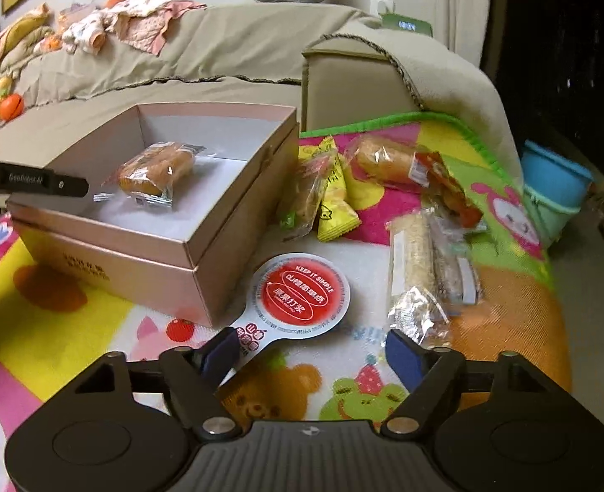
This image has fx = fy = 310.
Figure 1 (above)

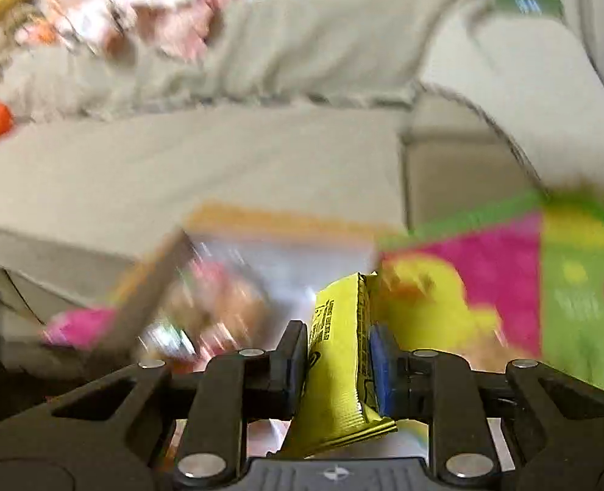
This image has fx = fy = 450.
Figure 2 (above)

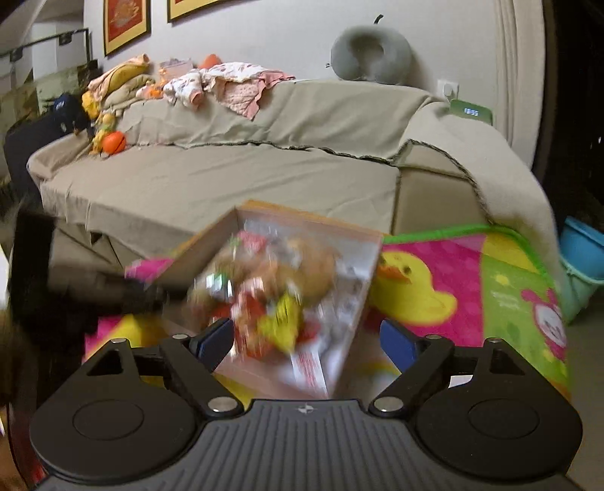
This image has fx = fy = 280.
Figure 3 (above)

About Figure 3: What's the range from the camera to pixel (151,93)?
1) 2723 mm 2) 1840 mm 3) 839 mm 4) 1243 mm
4) 1243 mm
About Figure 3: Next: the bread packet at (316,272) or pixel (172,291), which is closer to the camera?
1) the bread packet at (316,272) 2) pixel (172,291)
2) pixel (172,291)
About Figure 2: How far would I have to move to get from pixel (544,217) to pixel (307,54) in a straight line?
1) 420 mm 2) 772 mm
2) 772 mm
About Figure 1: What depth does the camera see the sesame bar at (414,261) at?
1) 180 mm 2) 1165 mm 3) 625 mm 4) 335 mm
1) 180 mm
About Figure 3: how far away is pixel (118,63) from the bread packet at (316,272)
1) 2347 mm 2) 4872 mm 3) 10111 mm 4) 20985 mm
1) 2347 mm
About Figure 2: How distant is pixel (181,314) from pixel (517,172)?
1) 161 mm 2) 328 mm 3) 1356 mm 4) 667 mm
2) 328 mm
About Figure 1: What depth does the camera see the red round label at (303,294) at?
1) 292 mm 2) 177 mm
2) 177 mm
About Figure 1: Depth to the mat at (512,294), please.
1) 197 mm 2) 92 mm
1) 197 mm
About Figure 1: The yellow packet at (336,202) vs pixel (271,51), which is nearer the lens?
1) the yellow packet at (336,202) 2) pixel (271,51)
1) the yellow packet at (336,202)
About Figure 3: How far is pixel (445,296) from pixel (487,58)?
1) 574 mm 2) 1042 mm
2) 1042 mm
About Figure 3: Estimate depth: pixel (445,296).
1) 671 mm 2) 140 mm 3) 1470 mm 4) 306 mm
4) 306 mm
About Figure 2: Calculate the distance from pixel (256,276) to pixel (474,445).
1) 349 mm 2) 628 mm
1) 349 mm
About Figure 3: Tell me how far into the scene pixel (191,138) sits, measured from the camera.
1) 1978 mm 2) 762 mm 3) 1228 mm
3) 1228 mm
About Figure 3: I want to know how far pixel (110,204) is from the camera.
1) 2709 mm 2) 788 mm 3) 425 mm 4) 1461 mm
2) 788 mm
